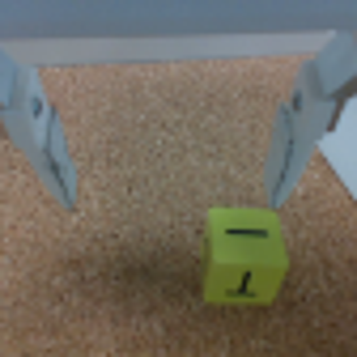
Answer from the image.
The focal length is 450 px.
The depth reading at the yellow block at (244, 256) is 8.0 inches.
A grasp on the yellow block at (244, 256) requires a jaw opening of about 1.5 inches.
